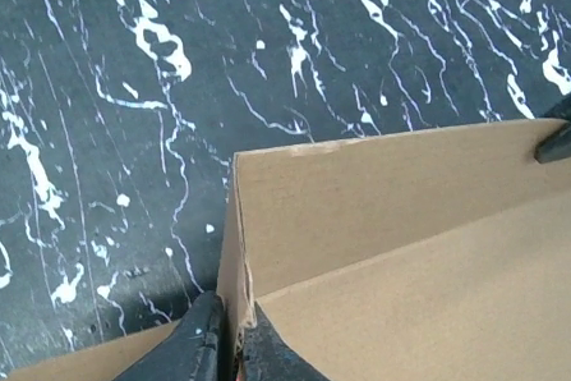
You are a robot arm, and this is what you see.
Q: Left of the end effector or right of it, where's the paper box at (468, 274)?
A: right
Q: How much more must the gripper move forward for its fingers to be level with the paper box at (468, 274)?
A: ~6.9 cm
